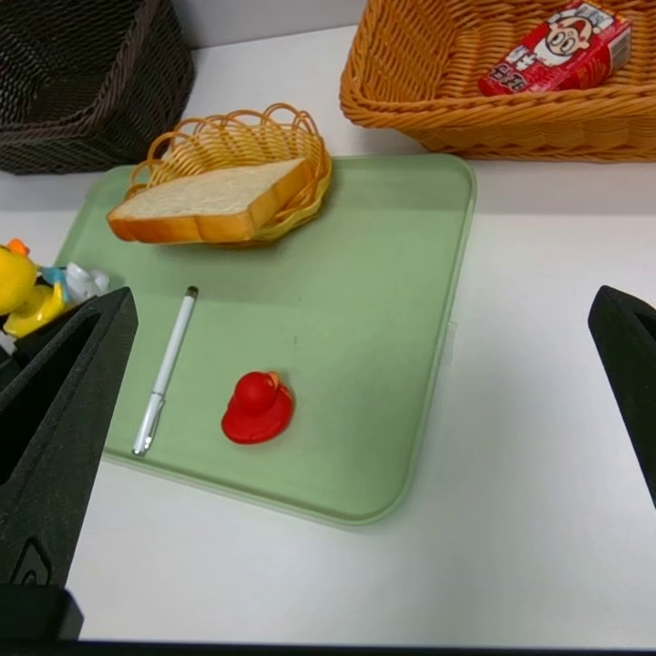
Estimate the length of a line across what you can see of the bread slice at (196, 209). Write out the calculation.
True span ≈ 13.3 cm
Edges: (108, 222), (292, 196)
Span in the image = √((292 - 108)² + (222 - 196)²) = 186 px
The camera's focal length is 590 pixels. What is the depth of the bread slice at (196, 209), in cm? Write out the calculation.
Distance = focal length · true span / span in the image = 590 · 13.3 / 186 = 42.2 cm
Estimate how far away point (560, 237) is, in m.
0.38
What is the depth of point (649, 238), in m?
0.35
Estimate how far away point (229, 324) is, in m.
0.45
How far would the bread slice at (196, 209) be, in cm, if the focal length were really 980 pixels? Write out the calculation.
Distance = focal length · true span / span in the image = 980 · 13.3 / 186 = 70.1 cm
